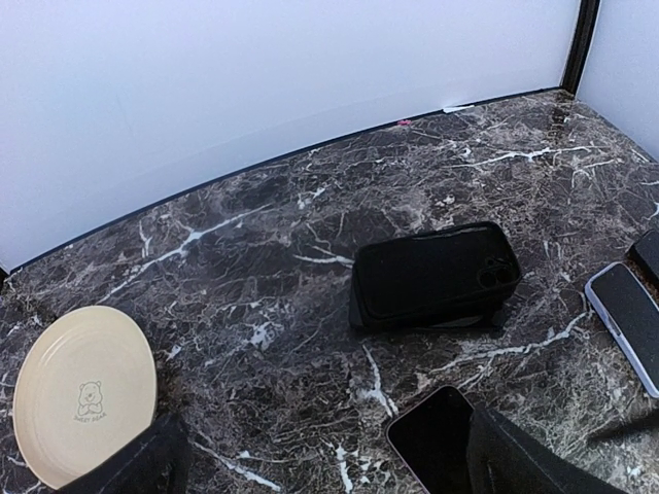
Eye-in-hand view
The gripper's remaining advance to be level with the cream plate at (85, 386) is 14.4 cm.
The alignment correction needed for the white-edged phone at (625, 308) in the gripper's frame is 31.3 cm to the right and 7.9 cm down.
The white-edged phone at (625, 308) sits 36.0 cm from the gripper's fingertips.
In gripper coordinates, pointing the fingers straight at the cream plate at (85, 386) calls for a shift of 24.7 cm to the left and 16.2 cm down.
